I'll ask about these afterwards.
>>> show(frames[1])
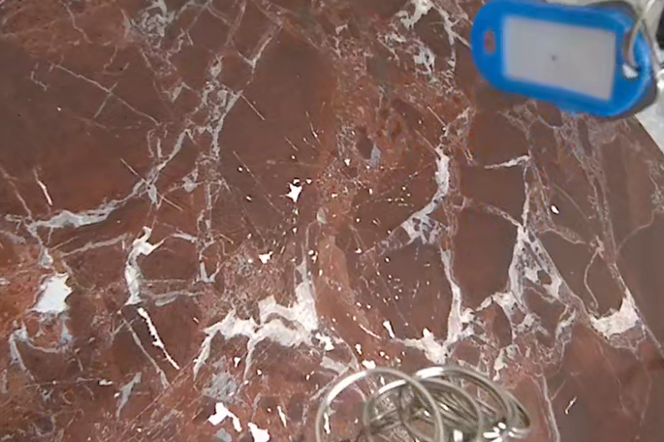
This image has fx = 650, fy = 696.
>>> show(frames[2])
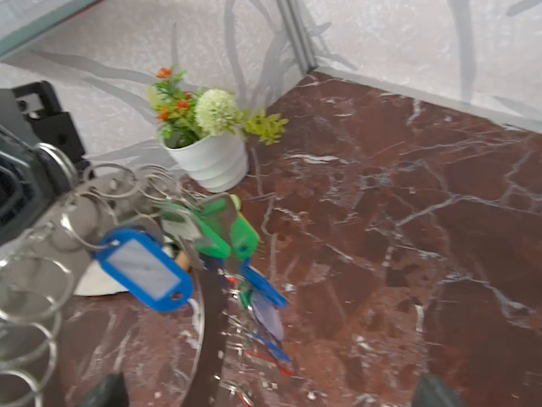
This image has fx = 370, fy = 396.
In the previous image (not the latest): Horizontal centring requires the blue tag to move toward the left.
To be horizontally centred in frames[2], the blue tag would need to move right.
